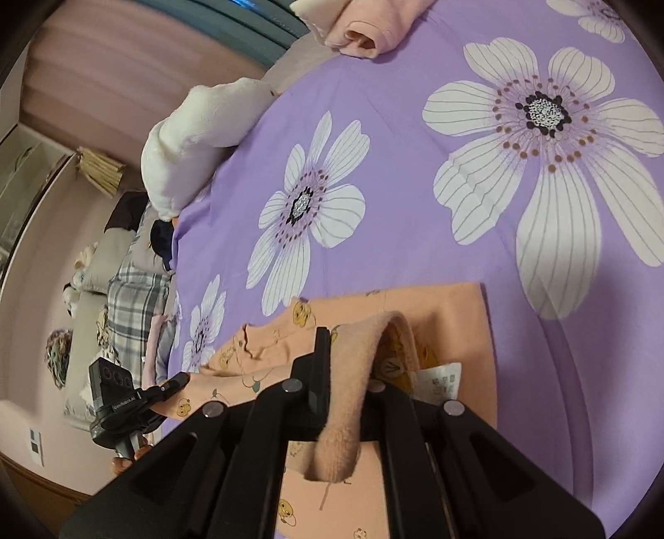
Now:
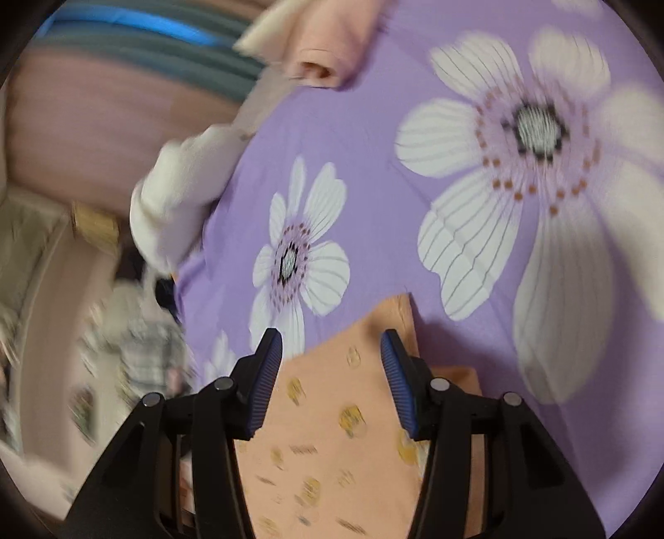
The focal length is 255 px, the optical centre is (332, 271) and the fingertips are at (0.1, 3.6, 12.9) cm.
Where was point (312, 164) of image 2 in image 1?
[340, 120]
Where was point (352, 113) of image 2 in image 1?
[385, 82]
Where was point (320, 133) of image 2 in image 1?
[351, 95]
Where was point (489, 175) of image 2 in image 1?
[500, 138]
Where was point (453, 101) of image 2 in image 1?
[478, 83]
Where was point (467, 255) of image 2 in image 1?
[477, 193]
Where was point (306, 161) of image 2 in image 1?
[334, 118]
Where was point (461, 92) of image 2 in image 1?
[486, 78]
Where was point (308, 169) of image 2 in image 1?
[335, 124]
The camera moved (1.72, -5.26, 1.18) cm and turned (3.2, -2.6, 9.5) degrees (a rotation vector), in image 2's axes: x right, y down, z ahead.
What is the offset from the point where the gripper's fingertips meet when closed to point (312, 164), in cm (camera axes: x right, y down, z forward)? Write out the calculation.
In image 1: (340, 120)
Lens distortion: too large to triangulate
Estimated depth ~ 29.9 cm
Right of the camera ~ -2.5 cm
Down from the camera ~ -13.4 cm
From the fingertips = (right, down, depth) - fingertips = (-2.5, -13.4, 29.9) - (0.1, 3.6, 12.9) = (-2.6, -17.0, 17.0) cm
Between the fingers? no
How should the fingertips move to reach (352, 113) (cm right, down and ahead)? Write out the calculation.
In image 1: (385, 82)
Lens distortion: too large to triangulate
Estimated depth ~ 25.0 cm
Right of the camera ~ 2.2 cm
Down from the camera ~ -17.9 cm
From the fingertips = (right, down, depth) - fingertips = (2.2, -17.9, 25.0) - (0.1, 3.6, 12.9) = (2.1, -21.5, 12.1) cm
Between the fingers? no
